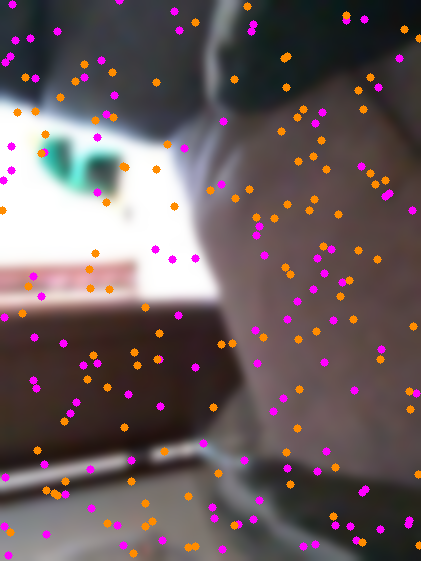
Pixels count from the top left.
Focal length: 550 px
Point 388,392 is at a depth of 43 cm.
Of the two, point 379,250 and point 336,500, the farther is point 379,250.
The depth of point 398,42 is 9 cm.
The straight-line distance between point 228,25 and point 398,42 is 3 cm.
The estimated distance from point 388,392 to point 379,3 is 39 cm.
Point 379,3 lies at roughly 8 cm from the camera.
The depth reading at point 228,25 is 9 cm.
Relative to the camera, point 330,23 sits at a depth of 8 cm.
